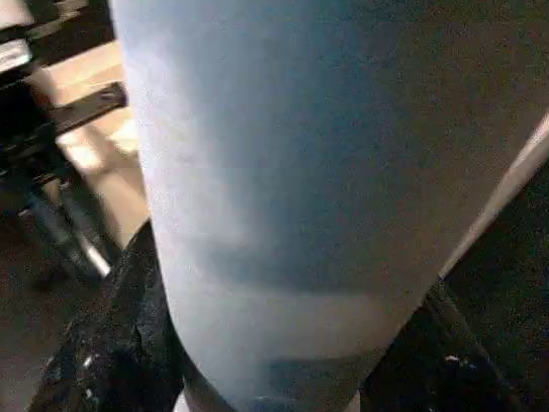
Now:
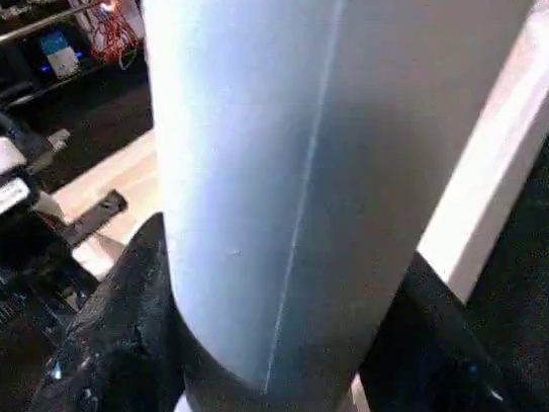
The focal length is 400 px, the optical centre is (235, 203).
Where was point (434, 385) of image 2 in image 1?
on the gripper
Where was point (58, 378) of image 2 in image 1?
on the gripper
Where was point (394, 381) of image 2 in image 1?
on the gripper
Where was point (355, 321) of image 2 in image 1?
on the gripper
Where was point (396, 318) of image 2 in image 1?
on the gripper
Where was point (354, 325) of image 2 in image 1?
on the gripper
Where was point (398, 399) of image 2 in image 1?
on the gripper
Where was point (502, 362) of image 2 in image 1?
on the gripper
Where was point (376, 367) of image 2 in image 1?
on the gripper
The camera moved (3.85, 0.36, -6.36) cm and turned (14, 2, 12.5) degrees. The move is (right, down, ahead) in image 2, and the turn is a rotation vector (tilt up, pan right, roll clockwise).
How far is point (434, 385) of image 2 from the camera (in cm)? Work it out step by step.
Same point in image 1: it moves with the camera, so can't triangulate
Estimated depth ≈ 6.4 cm
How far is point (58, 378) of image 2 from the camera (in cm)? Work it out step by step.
Same point in image 1: it moves with the camera, so can't triangulate
Estimated depth ≈ 5.6 cm
